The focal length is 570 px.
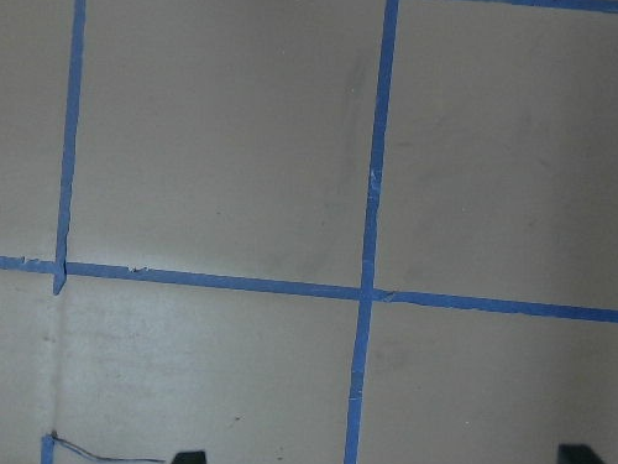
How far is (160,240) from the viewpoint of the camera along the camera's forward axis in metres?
0.465

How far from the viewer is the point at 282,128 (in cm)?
45.6

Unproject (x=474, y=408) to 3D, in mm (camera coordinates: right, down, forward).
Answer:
(132, 142, 450)

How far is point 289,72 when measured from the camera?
0.455 metres

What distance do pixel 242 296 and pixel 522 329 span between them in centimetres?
22.4

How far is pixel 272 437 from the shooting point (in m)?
0.462

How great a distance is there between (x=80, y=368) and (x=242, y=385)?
0.132m

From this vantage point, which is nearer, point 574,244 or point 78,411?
point 574,244

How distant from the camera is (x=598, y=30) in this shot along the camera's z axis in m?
0.438

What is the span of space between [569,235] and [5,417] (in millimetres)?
478

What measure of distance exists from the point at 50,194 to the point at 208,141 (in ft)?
0.439

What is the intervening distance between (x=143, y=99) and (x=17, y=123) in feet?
0.338

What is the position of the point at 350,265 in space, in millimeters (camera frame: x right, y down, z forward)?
(33, 27, 455)

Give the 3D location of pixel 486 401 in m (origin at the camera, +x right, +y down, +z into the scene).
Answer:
(0.142, 0.135, 0.449)

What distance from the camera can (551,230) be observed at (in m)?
0.443

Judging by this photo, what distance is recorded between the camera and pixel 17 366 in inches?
18.68

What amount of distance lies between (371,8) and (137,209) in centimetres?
24.2

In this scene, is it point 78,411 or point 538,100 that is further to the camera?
point 78,411

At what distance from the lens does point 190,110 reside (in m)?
0.461

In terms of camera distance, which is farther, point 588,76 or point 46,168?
point 46,168

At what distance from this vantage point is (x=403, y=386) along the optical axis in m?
0.454
